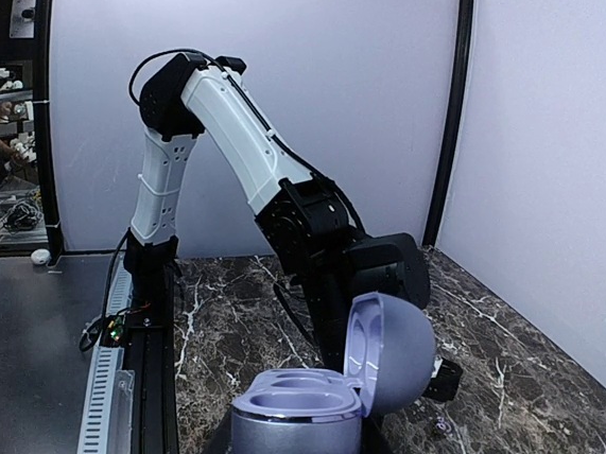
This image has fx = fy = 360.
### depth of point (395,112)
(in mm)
It's about 889 mm away.

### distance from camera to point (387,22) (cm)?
78.4 cm from the camera.

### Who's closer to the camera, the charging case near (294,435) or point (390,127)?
The charging case near (294,435), by the look of it.

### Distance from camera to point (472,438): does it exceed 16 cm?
yes

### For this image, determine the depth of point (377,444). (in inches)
I'd estimate 2.7 in.

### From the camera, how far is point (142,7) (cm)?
Approximately 61.3 cm.

